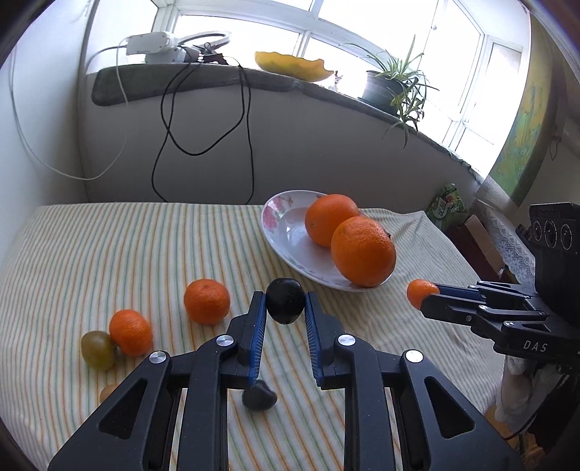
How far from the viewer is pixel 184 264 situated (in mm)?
213

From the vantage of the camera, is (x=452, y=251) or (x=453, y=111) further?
(x=453, y=111)

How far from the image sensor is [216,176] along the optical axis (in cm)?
47.4

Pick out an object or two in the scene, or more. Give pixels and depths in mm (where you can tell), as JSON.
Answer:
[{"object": "yellow dish", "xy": [294, 65], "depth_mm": 369}, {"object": "dark plum", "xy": [285, 301], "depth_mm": 113}, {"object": "potted plant", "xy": [392, 89]}, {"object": "greenish fruit", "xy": [98, 350]}]

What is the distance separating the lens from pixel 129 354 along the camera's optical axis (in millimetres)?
122

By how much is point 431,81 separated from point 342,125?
1484 millimetres

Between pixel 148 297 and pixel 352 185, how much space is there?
590 millimetres

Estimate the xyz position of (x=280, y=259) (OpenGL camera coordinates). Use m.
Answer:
(-0.007, -0.021, -0.257)

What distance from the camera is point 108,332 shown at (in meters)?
0.13

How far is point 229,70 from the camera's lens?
324 millimetres

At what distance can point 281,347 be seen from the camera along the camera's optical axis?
0.584 feet

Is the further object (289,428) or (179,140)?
(179,140)

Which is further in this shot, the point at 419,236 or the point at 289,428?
the point at 419,236

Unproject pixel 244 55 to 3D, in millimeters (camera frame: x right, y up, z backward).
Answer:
(-182, 810, -710)

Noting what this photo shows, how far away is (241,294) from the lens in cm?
20.9

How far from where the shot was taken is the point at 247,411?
12.7 cm

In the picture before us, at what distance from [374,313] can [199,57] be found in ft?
1.97

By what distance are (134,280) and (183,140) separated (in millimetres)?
327
